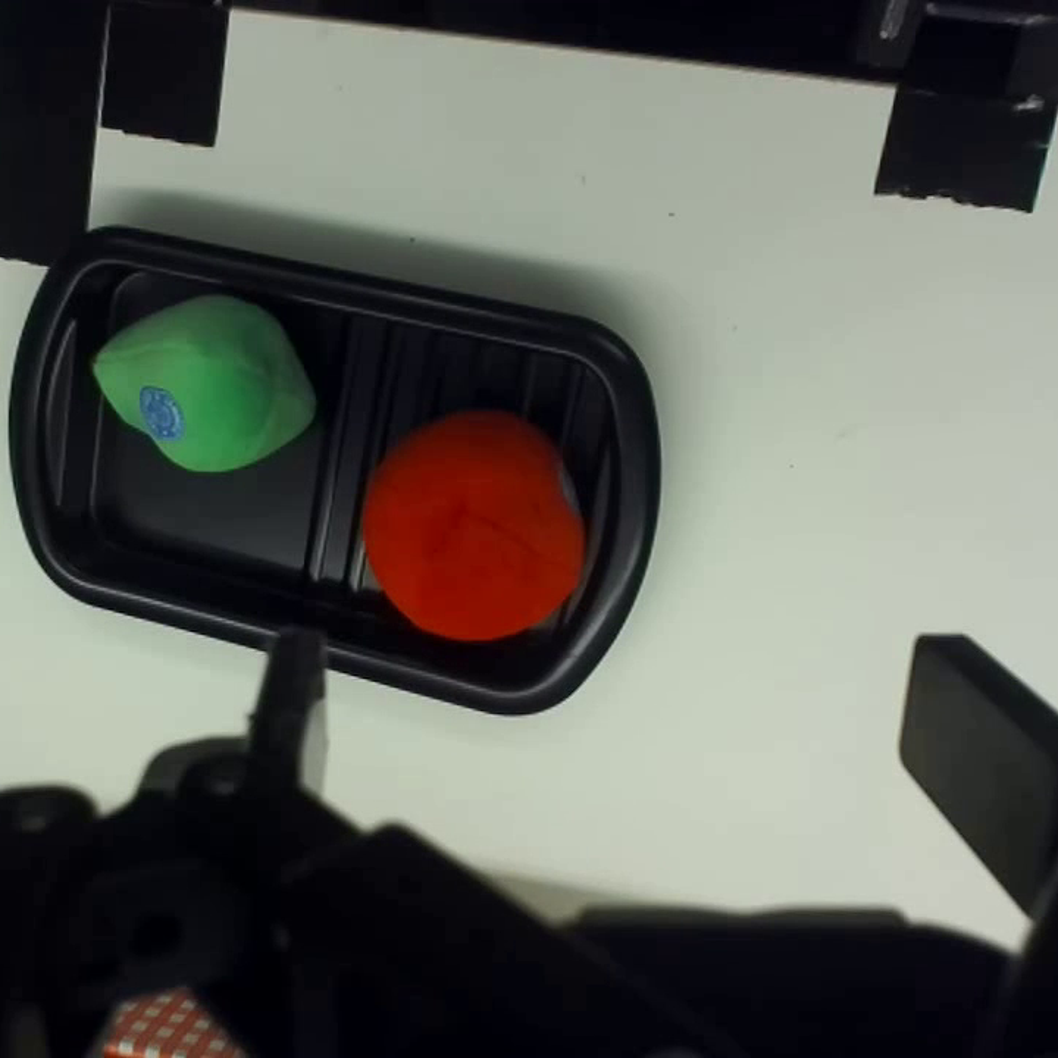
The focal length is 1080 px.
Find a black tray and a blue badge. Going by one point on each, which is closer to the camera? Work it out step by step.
Black tray: pixel (204, 553), depth ≈ 45.7 cm
Blue badge: pixel (159, 409), depth ≈ 38.1 cm
Depths: 38.1 < 45.7
Closer: blue badge
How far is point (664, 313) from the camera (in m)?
0.390
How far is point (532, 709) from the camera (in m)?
0.415
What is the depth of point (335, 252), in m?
0.413
